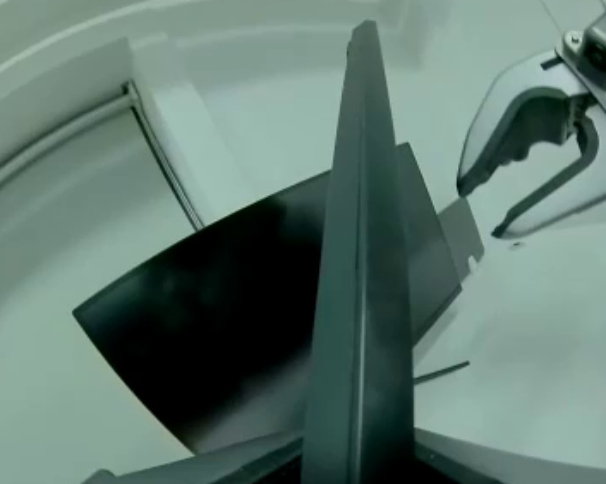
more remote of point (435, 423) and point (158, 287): point (435, 423)
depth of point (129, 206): 0.682 m
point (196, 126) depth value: 0.604 m
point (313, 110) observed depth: 0.748 m
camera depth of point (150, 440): 0.621 m
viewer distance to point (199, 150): 0.596 m
